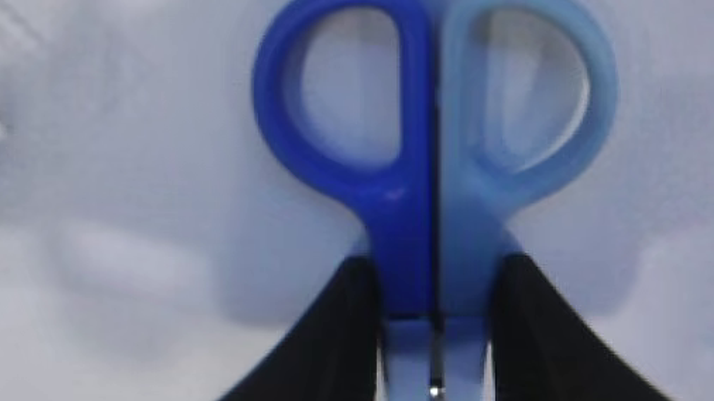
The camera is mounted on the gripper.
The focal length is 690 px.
How much do I need to move up or down, in my own frame, to center the gripper on the blue scissors at (432, 151)? (Unit: centimetres) -> You need 2.7 centimetres up.
